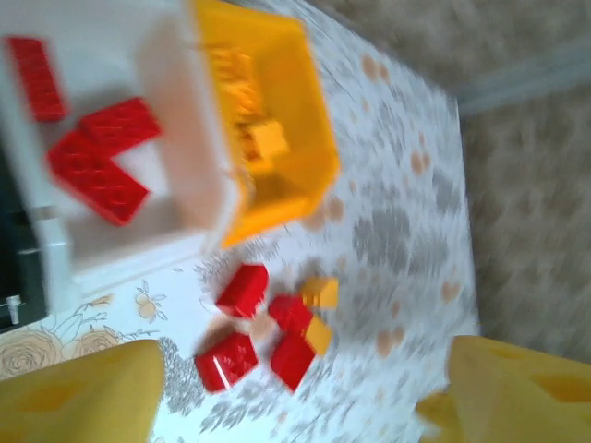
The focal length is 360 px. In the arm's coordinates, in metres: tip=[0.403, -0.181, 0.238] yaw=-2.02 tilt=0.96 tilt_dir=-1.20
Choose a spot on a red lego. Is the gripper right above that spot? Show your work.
Red lego: at (231, 359)
Where the gripper would land: (85, 318)
Error right in the picture ≈ 0.110 m
Error up in the picture ≈ -0.039 m
Picture right, in the arm's axes = (cos(yaw), sin(yaw)) = (cos(-2.02), sin(-2.02)) = (-0.434, -0.901)
Picture up, in the arm's axes = (-sin(yaw), cos(yaw)) = (0.901, -0.434)
Move = error right * picture right + error up * picture up = 0.110 * (-0.434, -0.901) + (-0.039) * (0.901, -0.434) = (-0.083, -0.082) m
New position = tip + move = (0.403, -0.181) + (-0.083, -0.082) = (0.320, -0.263) m
Length of the move = sqrt((-0.083)^2 + (-0.082)^2) = 0.117 m
Lined up (within 0.02 m)? 0.117 >= 0.02, so no
